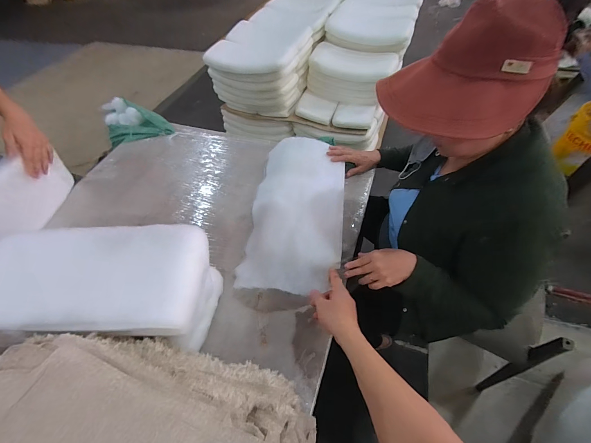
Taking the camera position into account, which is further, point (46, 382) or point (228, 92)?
point (228, 92)

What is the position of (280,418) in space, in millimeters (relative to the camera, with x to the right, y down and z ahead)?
(-21, 283, 396)

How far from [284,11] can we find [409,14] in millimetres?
686

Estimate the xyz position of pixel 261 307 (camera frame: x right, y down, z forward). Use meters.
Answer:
(-0.083, 0.212, 0.682)

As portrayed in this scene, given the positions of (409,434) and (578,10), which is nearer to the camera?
(409,434)

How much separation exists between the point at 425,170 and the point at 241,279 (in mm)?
570

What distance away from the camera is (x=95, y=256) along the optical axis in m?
0.553

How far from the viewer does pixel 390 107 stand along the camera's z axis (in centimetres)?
52.6

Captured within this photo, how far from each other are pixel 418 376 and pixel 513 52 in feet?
4.115

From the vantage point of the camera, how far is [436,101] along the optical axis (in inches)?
18.78

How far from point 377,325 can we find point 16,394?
833 millimetres

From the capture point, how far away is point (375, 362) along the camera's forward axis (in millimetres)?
443

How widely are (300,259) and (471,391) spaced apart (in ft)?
3.565

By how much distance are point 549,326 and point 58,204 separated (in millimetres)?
2010

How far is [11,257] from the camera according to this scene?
539 millimetres

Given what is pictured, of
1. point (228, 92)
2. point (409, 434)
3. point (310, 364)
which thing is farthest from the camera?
point (228, 92)

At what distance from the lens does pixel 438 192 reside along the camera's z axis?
651 millimetres

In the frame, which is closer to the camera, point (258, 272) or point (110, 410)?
point (110, 410)

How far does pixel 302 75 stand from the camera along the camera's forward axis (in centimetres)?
156.2

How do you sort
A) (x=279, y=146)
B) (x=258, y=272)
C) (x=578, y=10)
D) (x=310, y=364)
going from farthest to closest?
(x=279, y=146) > (x=258, y=272) > (x=310, y=364) > (x=578, y=10)

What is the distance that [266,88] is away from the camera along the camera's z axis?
4.670ft

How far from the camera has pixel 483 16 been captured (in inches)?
16.46

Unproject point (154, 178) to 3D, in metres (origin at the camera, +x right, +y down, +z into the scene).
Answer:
(-0.512, -0.155, 1.003)
